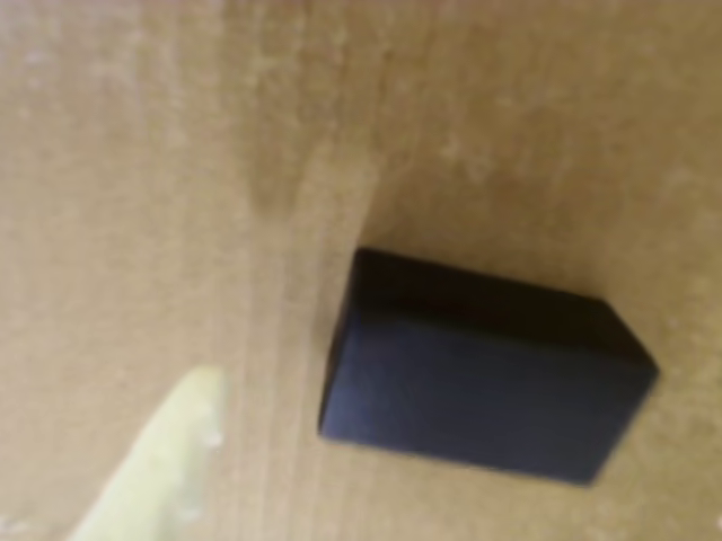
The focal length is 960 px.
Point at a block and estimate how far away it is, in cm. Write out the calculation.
Pixel: (480, 379)
Opposite edges: (334, 340), (638, 409)
Apparent size = √((638 − 334)² + (409 − 340)²) = 312 px
True size ≈ 3.5 cm
Distance from the camera = focal length × true size / apparent size = 960 × 3.5 / 312 = 10.8 cm
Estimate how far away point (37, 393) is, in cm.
12.9
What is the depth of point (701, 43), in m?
0.10
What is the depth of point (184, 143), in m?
0.10
